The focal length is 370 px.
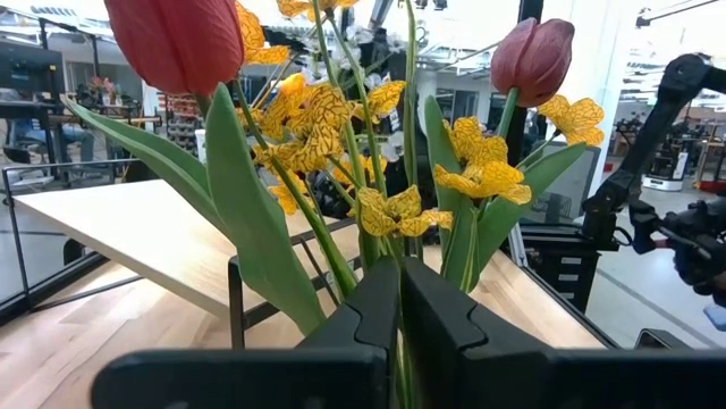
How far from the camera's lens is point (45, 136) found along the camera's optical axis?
3433 millimetres

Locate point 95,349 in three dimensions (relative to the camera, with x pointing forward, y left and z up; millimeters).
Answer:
(398, 296, -154)

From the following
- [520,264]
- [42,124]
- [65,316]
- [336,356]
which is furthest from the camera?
[42,124]

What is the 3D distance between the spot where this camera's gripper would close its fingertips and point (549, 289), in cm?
60.3

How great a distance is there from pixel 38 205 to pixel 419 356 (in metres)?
0.504

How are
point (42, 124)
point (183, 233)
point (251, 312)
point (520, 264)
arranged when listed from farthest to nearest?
1. point (42, 124)
2. point (520, 264)
3. point (183, 233)
4. point (251, 312)

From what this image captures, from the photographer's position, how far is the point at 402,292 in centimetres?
9.2

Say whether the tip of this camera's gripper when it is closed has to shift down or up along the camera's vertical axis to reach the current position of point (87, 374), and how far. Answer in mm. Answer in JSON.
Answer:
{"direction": "down", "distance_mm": 146}

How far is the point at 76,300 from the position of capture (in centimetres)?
48.7

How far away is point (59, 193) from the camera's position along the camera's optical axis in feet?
1.503

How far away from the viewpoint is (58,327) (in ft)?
1.410

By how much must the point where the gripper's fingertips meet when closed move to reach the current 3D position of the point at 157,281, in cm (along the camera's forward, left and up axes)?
(16.1, 16.5, -3.5)

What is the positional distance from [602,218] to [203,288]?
2.874 ft

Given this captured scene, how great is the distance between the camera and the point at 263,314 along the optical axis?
0.233 metres

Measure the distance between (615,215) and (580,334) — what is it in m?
0.467

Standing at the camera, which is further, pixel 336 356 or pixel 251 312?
pixel 251 312

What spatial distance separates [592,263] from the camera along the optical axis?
85.5 centimetres

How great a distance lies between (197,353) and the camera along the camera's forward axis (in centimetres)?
3.5

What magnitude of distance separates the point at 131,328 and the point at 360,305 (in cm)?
47.6

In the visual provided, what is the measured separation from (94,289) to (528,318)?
62.0 centimetres

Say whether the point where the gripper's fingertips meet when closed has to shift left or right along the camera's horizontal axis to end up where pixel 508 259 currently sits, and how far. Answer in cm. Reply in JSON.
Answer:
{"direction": "right", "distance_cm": 27.9}

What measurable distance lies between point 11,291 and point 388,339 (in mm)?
617

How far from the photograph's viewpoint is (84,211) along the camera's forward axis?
393 mm

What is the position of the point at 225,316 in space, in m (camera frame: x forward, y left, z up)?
(0.230, 0.088, -0.067)

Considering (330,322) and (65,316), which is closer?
(330,322)

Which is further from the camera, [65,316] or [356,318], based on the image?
[65,316]

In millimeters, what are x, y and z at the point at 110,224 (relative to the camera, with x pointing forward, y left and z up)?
(363, 255, -15)
